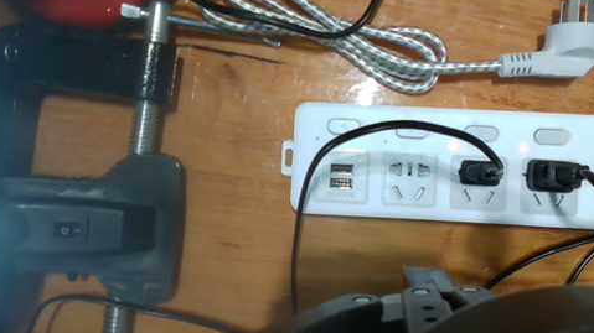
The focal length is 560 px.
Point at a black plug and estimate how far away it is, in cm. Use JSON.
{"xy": [553, 175], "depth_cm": 32.5}
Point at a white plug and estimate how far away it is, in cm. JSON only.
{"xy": [571, 55], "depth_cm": 34.7}
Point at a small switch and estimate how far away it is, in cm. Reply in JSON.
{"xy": [68, 228], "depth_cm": 32.8}
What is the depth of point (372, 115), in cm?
34.6
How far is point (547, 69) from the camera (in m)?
0.351
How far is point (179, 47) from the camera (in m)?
0.381
